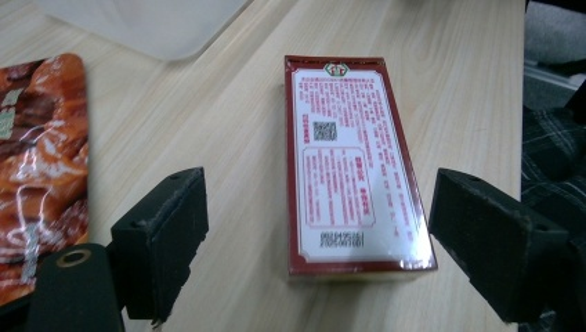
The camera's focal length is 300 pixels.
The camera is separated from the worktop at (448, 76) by 8 inches.
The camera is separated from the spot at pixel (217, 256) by 5 inches.
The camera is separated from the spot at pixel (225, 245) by 6 inches.
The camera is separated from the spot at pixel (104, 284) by 2 inches.
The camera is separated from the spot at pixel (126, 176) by 6 inches.
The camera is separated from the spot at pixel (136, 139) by 7 inches.
